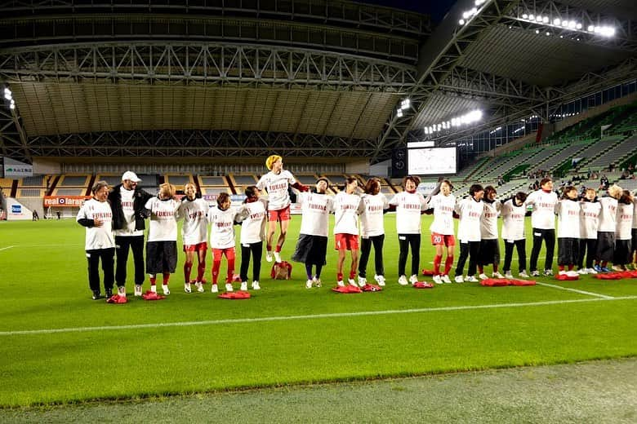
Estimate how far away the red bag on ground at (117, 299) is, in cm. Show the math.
Opposite edges: (106, 299), (128, 300)
True span ≈ 33.7 cm
Apparent span = √((128 − 106)² + (300 − 299)²) = 22 px
Focal length ≈ 470 px
Depth = focal length × true span / apparent span = 470 × 33.7 / 22 = 720.0 cm
